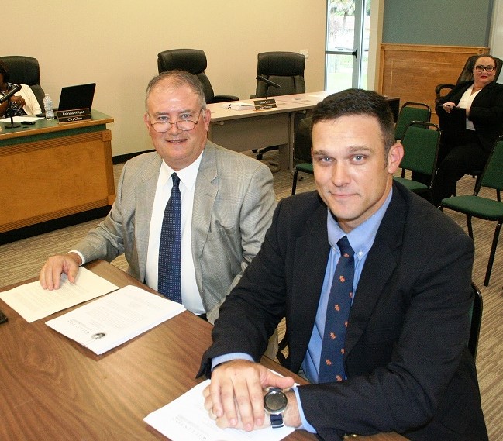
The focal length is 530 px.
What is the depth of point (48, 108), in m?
4.34
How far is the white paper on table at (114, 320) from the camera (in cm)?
147.7
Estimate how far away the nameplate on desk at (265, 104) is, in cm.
543.0
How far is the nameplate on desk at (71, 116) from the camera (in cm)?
419.9
